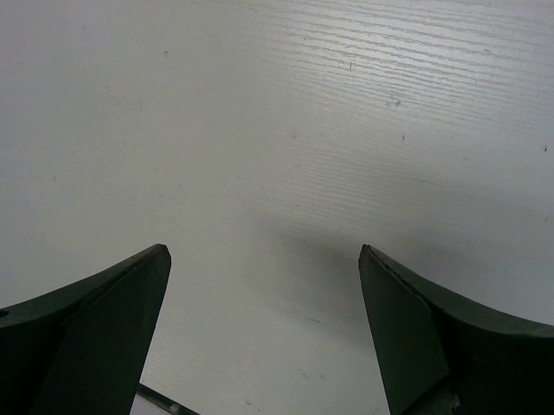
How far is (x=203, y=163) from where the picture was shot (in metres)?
0.296

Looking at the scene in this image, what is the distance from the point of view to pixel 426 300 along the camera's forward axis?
0.087 meters

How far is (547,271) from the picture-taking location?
220 millimetres

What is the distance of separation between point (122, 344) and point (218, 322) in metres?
0.231

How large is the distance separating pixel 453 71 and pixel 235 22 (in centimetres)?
15.5

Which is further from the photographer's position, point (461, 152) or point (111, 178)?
point (111, 178)

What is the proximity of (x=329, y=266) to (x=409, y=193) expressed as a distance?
81 mm

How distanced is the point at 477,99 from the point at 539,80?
0.106 ft

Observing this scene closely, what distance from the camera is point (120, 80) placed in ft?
1.016

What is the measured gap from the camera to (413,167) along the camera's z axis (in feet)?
0.777

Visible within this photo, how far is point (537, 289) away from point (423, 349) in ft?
0.634

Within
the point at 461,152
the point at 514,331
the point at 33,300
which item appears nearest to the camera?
the point at 514,331

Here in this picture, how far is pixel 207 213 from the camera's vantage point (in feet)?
1.002

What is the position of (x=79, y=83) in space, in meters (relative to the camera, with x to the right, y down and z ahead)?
(-0.183, -0.115, 0.328)

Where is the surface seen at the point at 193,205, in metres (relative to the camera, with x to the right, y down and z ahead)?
(-0.073, -0.001, 0.309)

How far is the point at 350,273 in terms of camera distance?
269 mm

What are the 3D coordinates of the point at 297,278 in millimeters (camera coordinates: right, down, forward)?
(17, 58, 287)

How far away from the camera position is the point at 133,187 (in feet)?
1.082

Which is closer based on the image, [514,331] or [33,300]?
[514,331]

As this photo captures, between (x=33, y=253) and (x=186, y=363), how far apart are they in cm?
22.3

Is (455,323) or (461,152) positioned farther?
(461,152)

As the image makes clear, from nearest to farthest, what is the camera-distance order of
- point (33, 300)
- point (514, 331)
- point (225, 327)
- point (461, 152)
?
point (514, 331), point (33, 300), point (461, 152), point (225, 327)

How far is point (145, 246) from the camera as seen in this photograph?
340 mm
